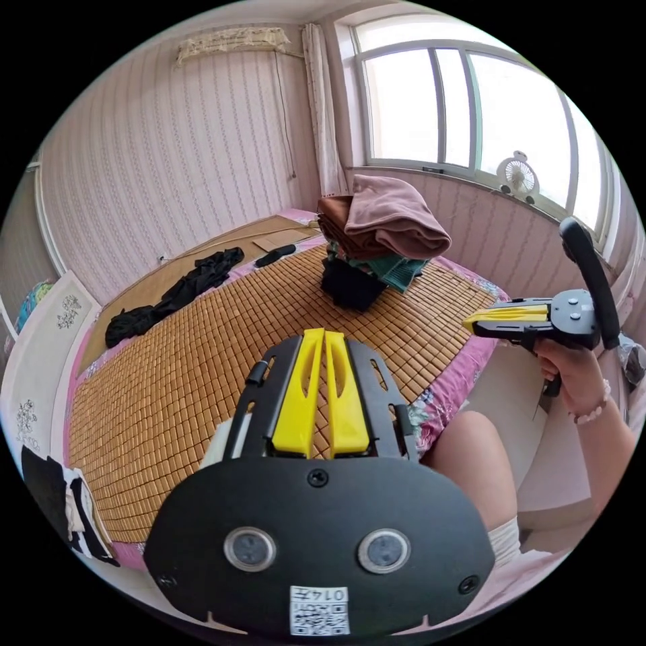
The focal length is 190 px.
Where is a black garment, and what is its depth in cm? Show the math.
Position in the image: (350, 288)
Edges: (339, 306), (357, 268)
Size in pixels = √((357 − 339)² + (306 − 268)²) = 42 px
Physical size ≈ 14.0 cm
Depth = focal length × physical size ÷ size in pixels = 190 × 14.0 ÷ 42 = 63.3 cm
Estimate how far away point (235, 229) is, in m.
1.62
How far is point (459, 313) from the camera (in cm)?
57.7
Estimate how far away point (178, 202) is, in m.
1.19
